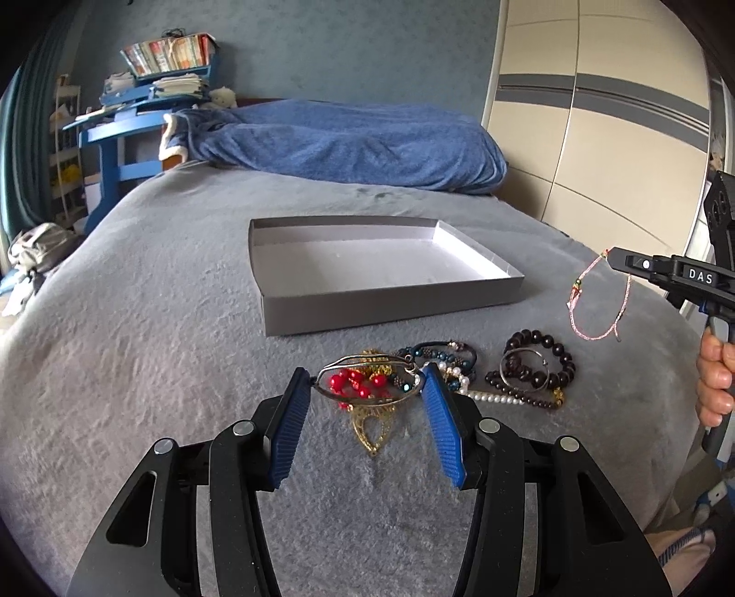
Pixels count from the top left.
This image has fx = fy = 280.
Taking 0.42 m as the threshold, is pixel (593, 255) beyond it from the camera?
Yes.
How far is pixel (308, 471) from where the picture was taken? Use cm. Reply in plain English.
Measured from the camera, pixel (308, 471) is 12.5 cm away.
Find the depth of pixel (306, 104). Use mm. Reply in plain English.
Pixel (306, 104) lies at roughly 1012 mm from the camera.
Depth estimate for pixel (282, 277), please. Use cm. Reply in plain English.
Pixel (282, 277) is at a depth of 28.5 cm.
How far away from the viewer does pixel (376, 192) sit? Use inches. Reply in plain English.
From where the picture was taken, pixel (376, 192) is about 29.9 in away.
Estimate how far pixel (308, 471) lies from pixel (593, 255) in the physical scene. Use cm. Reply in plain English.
The distance of pixel (593, 255) from pixel (308, 471) is about 87.8 cm.
